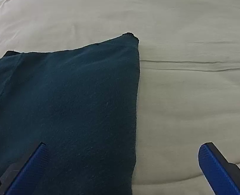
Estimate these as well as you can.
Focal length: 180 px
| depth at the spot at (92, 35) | 319 mm |
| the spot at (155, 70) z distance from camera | 258 mm |
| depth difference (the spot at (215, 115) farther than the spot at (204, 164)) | 102 mm |
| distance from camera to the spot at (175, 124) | 204 mm |
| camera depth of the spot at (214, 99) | 223 mm |
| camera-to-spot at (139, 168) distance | 175 mm |
